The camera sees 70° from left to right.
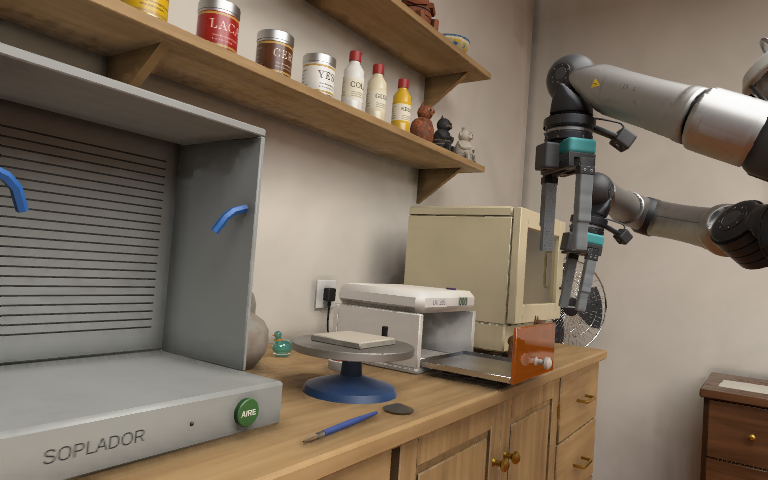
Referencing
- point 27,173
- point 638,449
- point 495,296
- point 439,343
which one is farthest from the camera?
point 638,449

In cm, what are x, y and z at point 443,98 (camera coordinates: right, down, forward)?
(23.9, -56.8, 221.3)

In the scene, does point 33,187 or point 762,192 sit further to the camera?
point 762,192

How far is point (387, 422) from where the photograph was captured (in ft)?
2.660

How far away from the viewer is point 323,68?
1.309 meters

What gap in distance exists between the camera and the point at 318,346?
91.8 cm

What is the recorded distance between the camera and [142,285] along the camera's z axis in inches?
34.89

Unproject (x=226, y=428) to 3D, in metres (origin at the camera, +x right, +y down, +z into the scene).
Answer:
(-0.195, 0.234, 0.683)

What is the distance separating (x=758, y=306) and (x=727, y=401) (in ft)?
2.026

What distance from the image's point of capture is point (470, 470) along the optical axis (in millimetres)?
1039

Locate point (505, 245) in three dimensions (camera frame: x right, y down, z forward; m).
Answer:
(0.339, 0.015, 1.538)

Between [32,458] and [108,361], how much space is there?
317 mm

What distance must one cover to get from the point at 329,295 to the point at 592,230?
0.815 m

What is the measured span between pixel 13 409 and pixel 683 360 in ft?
8.553

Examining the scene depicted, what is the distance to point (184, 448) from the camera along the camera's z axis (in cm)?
63.7

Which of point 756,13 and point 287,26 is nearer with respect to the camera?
point 287,26

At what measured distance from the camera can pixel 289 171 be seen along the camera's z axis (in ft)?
4.968

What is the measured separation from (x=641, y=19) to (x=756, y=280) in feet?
4.387

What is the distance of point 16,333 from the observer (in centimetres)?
73.8

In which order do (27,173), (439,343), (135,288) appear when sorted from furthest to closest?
(439,343) → (135,288) → (27,173)

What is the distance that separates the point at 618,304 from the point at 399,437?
7.094 feet

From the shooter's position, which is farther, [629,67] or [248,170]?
[629,67]

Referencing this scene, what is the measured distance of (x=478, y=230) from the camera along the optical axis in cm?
158.8
